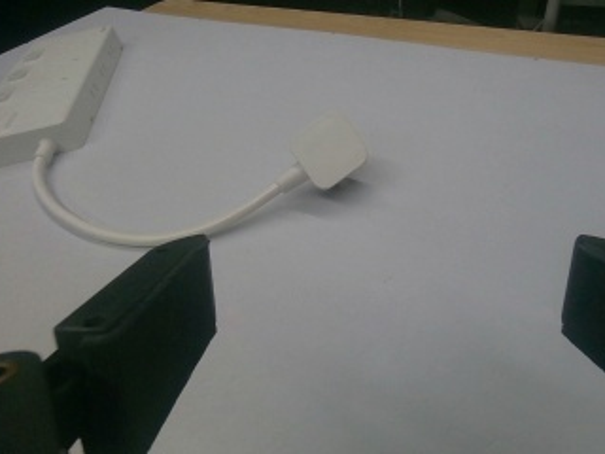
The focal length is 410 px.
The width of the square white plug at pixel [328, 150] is 3.9 cm.
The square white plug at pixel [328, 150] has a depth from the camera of 23.9 cm.
